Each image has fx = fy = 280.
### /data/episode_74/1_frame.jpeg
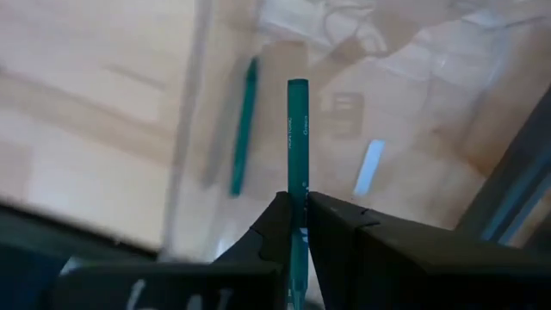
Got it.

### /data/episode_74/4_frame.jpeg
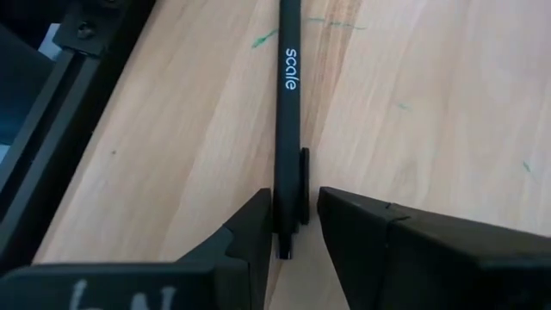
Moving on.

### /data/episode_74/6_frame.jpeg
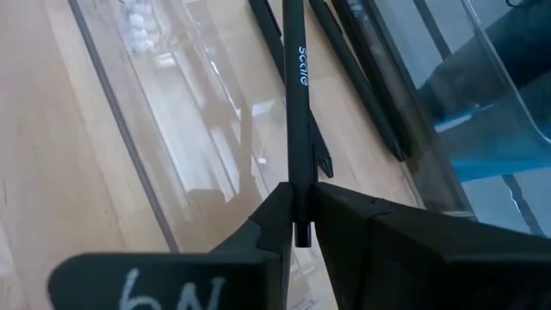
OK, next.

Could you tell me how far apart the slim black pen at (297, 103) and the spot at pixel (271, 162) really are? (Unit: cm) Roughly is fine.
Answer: 8 cm
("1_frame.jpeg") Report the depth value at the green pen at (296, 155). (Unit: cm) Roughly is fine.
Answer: 10 cm
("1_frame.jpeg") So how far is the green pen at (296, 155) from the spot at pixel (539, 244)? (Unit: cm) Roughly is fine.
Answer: 22 cm
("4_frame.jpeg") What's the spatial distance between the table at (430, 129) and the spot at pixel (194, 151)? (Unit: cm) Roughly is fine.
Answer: 10 cm
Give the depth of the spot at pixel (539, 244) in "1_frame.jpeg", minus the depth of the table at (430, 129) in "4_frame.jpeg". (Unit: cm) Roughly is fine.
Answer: 8 cm
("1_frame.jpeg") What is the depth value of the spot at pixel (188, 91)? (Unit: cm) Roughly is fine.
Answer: 18 cm
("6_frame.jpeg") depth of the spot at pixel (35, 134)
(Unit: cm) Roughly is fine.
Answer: 15 cm
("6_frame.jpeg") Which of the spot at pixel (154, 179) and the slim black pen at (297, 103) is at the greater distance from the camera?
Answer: The spot at pixel (154, 179)
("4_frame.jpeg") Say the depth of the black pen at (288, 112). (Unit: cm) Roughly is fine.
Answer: 11 cm
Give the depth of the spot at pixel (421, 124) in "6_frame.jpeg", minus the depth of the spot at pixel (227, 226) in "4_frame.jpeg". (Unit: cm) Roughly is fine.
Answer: 14 cm
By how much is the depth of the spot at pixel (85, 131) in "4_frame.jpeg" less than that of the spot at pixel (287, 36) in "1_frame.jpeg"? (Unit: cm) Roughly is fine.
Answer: 5 cm
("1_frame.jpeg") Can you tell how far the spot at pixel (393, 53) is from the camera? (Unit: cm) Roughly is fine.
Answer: 17 cm
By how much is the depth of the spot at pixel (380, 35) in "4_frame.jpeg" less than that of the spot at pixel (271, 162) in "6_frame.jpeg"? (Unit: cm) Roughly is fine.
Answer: 6 cm
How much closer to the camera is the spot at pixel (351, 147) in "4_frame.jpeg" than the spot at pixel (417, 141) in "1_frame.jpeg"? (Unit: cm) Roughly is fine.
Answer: 8 cm
